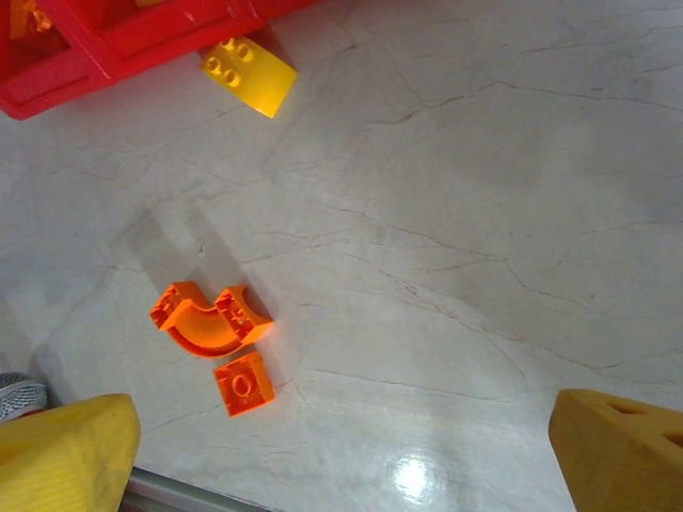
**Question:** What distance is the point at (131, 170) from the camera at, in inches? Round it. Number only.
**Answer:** 12

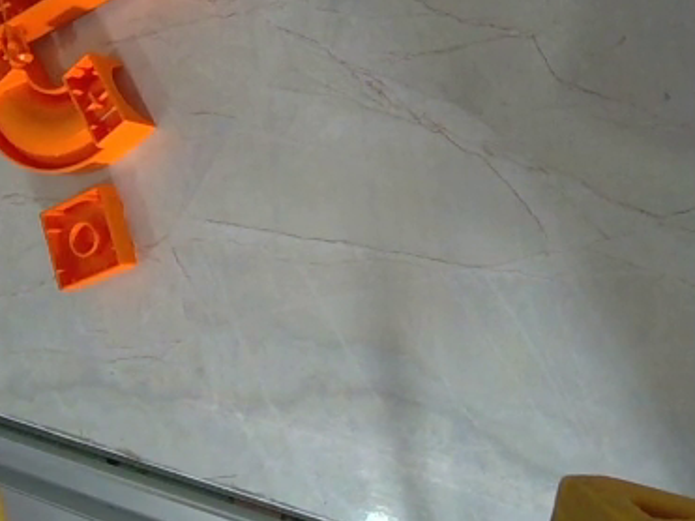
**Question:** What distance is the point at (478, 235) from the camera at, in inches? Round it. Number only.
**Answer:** 9

